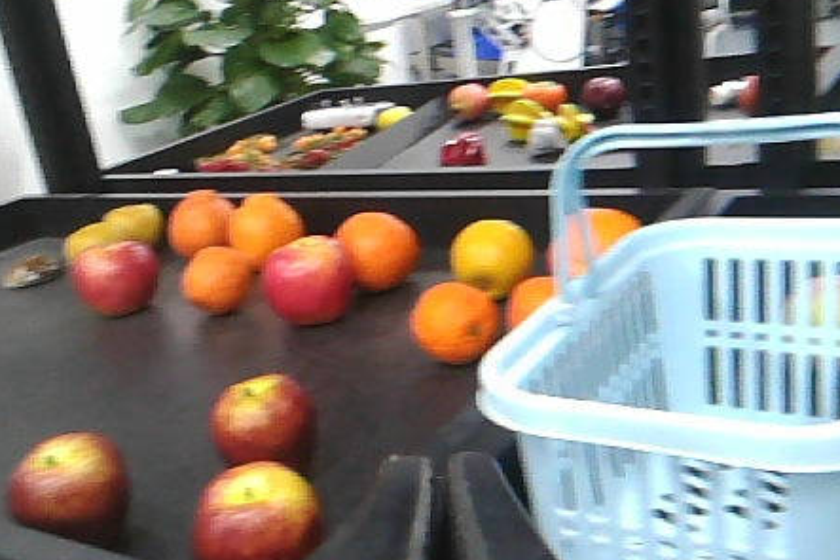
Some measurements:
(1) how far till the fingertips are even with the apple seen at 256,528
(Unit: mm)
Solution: Approx. 343 mm.
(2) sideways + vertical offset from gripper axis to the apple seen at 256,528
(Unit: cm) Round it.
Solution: Left by 10 cm, down by 24 cm.
